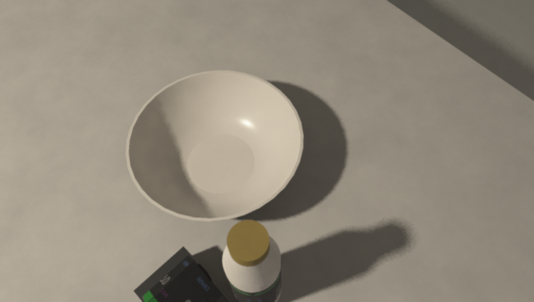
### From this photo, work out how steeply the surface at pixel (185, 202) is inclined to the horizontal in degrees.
44

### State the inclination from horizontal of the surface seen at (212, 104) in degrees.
47

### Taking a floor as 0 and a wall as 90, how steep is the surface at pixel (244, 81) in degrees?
69

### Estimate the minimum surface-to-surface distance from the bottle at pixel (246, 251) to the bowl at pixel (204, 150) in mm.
31

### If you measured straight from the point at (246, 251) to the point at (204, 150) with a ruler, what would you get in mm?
223

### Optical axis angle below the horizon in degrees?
59

